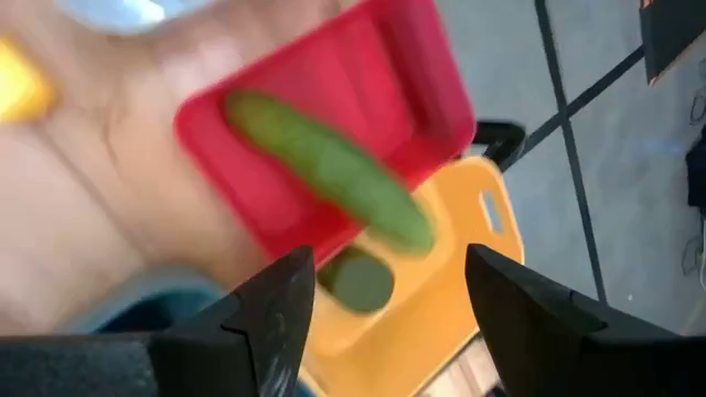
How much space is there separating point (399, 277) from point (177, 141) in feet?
0.74

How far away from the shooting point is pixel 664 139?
2393mm

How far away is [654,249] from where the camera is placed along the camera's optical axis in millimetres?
2678

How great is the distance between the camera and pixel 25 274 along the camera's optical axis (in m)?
0.21

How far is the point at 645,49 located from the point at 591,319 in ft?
8.87

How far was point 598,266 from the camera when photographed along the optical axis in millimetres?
2320

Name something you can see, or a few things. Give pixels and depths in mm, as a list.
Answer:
- green cucumber [330,165]: 210 mm
- red basket [351,97]: 290 mm
- orange-yellow basket [442,288]: 324 mm
- green round [361,279]: 281 mm

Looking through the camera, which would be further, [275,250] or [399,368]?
[399,368]

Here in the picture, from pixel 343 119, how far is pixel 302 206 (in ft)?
0.26

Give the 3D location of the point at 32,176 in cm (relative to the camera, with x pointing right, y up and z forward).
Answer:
(-19.0, 1.4, 20.7)

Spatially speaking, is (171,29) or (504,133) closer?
(171,29)

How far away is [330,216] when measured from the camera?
0.26 metres

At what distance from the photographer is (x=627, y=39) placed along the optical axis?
1925 millimetres

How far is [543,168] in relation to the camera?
1801 millimetres

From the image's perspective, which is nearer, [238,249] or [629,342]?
[629,342]

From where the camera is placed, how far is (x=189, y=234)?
0.838 ft

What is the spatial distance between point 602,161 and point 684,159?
3.554 ft

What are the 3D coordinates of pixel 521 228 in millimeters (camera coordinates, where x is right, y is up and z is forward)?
(827, -143, 1808)
